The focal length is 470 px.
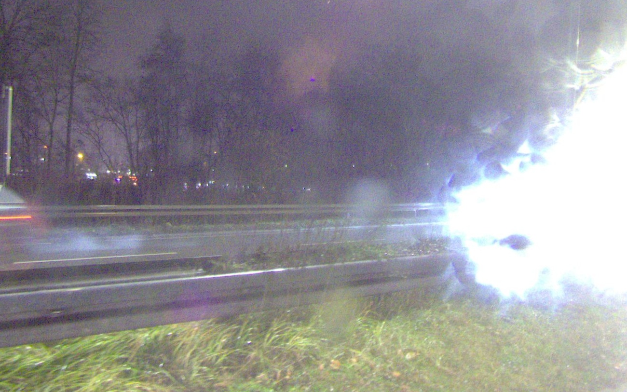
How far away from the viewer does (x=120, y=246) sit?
10.1m

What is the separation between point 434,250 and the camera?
460 centimetres

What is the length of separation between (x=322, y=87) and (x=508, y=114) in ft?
75.4

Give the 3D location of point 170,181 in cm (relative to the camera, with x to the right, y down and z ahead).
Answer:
(-546, -54, 1759)

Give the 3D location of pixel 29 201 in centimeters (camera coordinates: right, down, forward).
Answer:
(-561, 11, 891)

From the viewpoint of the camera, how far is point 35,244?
29.8ft

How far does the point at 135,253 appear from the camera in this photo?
29.4 feet

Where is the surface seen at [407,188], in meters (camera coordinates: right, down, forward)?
(5.26, -0.41, 27.56)

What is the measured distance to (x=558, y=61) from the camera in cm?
644

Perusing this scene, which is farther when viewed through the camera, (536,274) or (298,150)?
(298,150)

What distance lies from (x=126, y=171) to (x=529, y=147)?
1325 inches

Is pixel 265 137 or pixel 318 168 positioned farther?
pixel 318 168

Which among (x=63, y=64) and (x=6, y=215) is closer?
(x=6, y=215)

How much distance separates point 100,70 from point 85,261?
128 feet

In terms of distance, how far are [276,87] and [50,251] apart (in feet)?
116

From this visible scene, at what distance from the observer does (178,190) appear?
17648 mm

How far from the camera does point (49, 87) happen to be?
33.9 meters

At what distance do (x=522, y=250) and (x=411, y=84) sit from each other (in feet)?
64.2

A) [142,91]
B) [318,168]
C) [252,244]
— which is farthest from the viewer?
[142,91]

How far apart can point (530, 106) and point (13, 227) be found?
125 ft

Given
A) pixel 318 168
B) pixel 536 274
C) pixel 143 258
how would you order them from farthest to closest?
pixel 318 168 > pixel 143 258 > pixel 536 274

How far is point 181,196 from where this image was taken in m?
17.6

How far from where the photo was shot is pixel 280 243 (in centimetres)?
407
